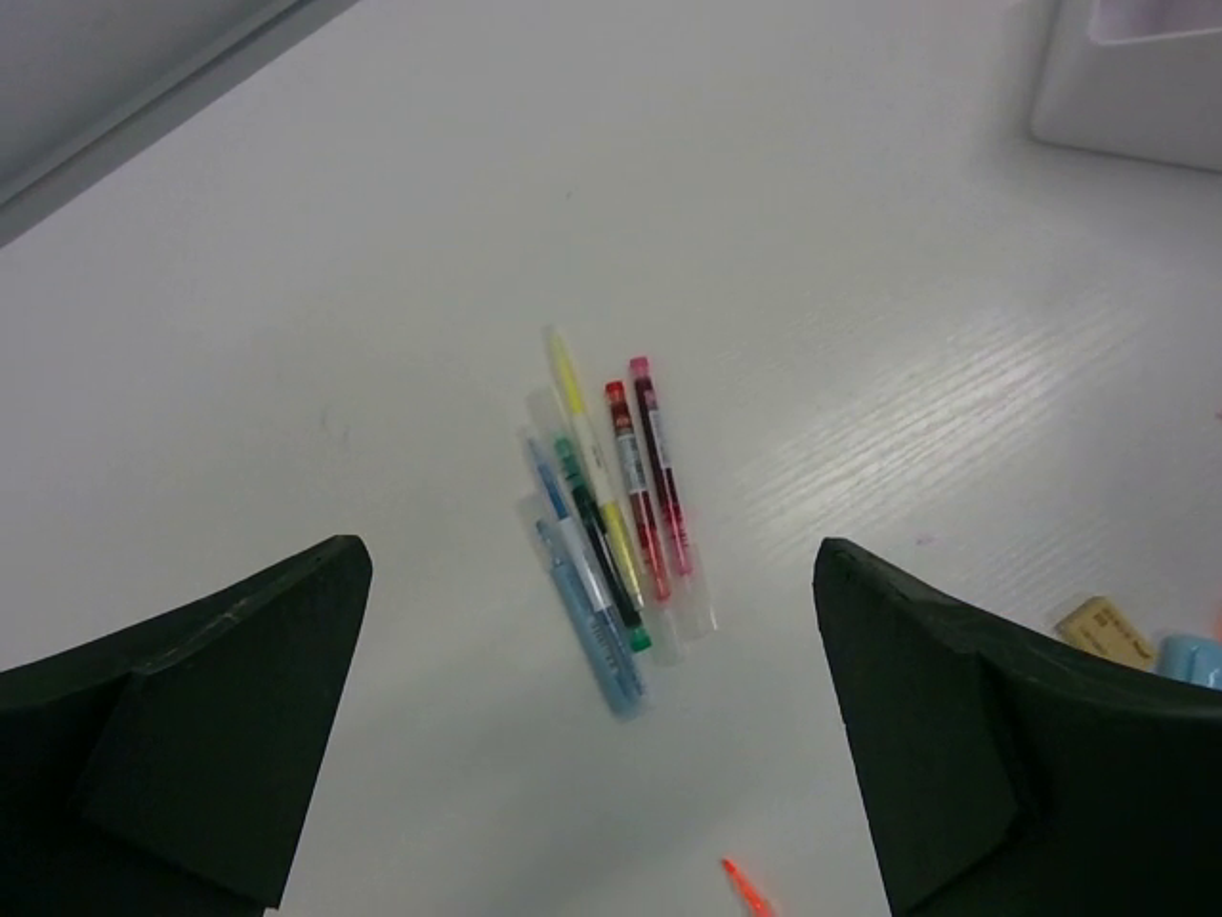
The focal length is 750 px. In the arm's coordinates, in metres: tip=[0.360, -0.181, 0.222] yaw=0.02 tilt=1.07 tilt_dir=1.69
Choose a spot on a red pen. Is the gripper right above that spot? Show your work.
Red pen: pixel (625, 434)
Spot straight below the gripper: (683, 580)
Gap right in the picture ≈ -0.027 m
Gap up in the picture ≈ 0.072 m
Picture right, in the arm's axes = (cos(yaw), sin(yaw)) = (cos(0.02), sin(0.02)) = (1.000, 0.020)
Picture up, in the arm's axes = (-sin(yaw), cos(yaw)) = (-0.020, 1.000)
Move = gap right × picture right + gap up × picture up = -0.027 × (1.000, 0.020) + 0.072 × (-0.020, 1.000) = (-0.028, 0.071) m
New position = tip + move = (0.360, -0.181) + (-0.028, 0.071) = (0.332, -0.110) m
Distance to move = √((-0.028)² + 0.071²) = 0.076 m
Lined up (within 0.02 m)? 0.076 ≥ 0.02, so no
